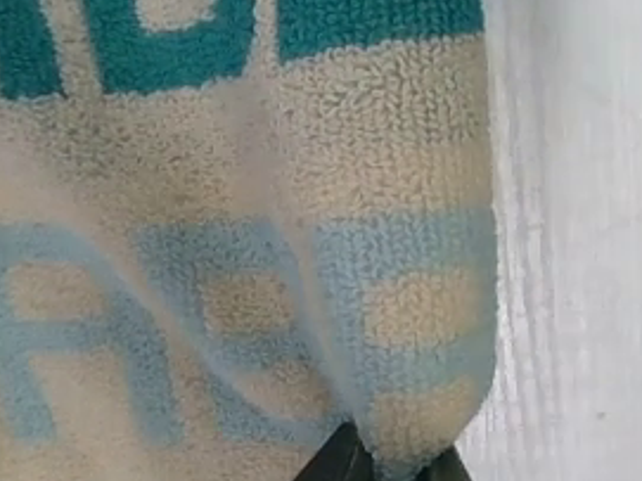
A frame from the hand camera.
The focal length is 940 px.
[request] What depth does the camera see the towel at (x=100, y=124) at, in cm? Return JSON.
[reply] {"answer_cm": 15.7}
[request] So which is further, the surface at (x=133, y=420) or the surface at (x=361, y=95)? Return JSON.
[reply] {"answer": "surface at (x=133, y=420)"}
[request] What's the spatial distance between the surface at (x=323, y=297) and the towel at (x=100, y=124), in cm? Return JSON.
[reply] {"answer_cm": 4.5}
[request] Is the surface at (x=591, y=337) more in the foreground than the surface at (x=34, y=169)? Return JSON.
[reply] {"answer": false}
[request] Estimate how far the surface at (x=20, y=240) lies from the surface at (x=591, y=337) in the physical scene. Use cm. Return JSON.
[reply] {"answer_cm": 12.0}
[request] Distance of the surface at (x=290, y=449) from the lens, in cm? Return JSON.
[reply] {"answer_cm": 16.5}
